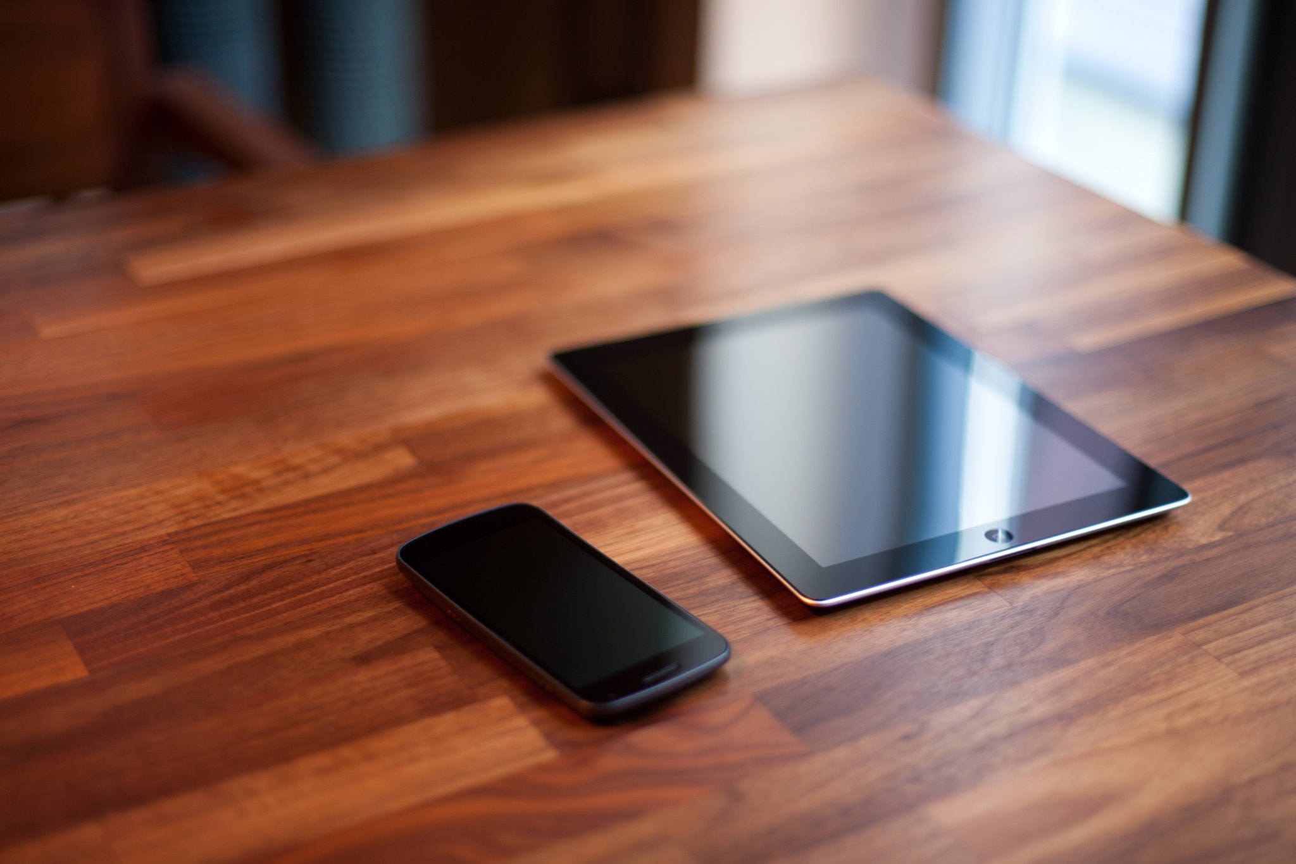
Is the camera closer to point (385, 354) than to the black smartphone at (560, 610)? Return a boolean. false
Guess how far point (90, 500) is from the lens. 79.1 cm
Tell me the distance between the camera and the black tablet at (862, 442). 83.0 cm
Would you say point (180, 648) is behind point (676, 253), depth-wise, from the camera's view? Return a boolean. false
